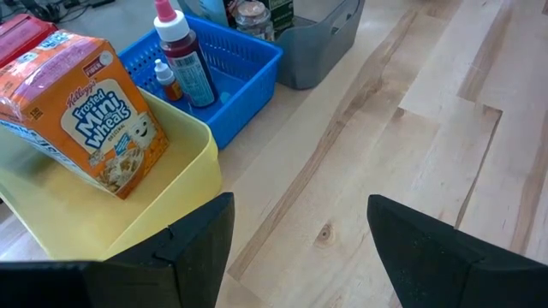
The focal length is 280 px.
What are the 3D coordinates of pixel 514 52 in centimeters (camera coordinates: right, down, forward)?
(26.7, -11.6, 30.8)

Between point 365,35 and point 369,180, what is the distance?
209 millimetres

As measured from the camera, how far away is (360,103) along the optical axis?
291 millimetres

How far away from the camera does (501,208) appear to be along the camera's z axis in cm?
21.8

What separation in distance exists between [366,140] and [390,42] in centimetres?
15.6

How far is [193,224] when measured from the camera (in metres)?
0.08

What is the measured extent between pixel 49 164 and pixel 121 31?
2.09m

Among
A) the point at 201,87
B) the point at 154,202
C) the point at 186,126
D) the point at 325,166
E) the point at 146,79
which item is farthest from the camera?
the point at 146,79

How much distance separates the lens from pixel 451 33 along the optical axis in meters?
0.34

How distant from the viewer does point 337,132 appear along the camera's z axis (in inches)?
10.81

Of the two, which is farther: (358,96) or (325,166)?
(358,96)

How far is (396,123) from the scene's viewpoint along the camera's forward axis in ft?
0.89

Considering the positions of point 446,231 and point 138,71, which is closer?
point 446,231

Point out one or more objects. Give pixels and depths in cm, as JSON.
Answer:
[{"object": "red bottle", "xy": [181, 51], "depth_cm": 25.0}]

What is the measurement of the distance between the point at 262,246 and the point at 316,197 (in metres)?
0.06

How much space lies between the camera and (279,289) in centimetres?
20.3

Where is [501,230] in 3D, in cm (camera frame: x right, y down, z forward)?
(17.1, 5.6, 20.9)

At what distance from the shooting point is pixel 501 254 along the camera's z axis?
61mm
